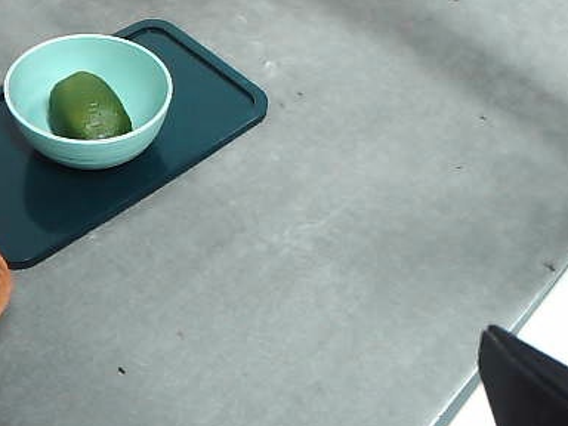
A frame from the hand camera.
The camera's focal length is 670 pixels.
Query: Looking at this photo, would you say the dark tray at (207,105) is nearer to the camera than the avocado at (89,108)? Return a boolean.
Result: False
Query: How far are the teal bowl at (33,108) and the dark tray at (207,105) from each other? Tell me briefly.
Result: Approximately 14.4 cm.
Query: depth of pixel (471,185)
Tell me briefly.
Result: Depth: 55.8 cm.
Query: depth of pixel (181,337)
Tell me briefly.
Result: About 43.1 cm from the camera.
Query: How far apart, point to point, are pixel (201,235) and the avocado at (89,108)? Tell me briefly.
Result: About 12.7 cm.
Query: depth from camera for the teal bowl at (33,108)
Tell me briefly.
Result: About 50.2 cm from the camera.
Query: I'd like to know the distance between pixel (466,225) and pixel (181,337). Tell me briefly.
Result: Roughly 24.0 cm.
